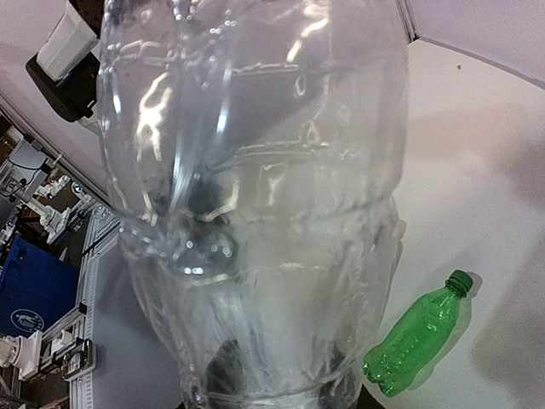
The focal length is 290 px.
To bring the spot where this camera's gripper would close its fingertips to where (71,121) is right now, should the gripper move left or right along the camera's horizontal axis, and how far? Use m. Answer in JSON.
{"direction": "left", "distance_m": 0.336}

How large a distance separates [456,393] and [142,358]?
0.532 metres

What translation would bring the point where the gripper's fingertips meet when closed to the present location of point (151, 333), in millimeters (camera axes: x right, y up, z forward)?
(-246, -206, 411)

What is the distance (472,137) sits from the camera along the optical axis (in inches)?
16.23

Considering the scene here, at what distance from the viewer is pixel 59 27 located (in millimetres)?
213

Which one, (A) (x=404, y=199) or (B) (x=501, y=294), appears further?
(A) (x=404, y=199)

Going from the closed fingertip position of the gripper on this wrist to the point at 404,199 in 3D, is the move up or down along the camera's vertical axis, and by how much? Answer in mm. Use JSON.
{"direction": "up", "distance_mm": 59}

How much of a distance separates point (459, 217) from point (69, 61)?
565 millimetres

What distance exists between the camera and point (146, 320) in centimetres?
53.2

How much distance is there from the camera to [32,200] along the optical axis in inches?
39.14

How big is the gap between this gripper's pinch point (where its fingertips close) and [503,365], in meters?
0.313

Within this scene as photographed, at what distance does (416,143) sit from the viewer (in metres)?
0.469

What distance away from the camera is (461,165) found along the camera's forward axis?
0.397 metres

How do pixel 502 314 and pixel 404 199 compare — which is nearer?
pixel 502 314

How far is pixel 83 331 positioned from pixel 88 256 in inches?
12.08

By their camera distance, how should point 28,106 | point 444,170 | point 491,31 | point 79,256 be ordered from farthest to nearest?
1. point 79,256
2. point 28,106
3. point 491,31
4. point 444,170

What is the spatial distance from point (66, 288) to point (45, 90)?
101.9cm

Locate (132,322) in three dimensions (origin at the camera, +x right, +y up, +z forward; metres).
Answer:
(-0.310, -0.261, 0.550)

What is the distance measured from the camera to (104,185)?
0.715m

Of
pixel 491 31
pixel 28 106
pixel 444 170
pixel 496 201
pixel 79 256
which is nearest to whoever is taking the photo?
pixel 496 201

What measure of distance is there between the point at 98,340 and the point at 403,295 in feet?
2.224

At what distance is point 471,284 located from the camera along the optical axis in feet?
0.877

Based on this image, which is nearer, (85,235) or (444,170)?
(444,170)

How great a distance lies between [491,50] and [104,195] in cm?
107.4

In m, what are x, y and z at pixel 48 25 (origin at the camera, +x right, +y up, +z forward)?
(-0.251, 0.198, 0.211)

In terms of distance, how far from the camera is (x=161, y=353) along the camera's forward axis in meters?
0.463

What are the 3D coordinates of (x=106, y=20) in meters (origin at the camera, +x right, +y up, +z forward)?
(-0.146, 0.159, 0.189)
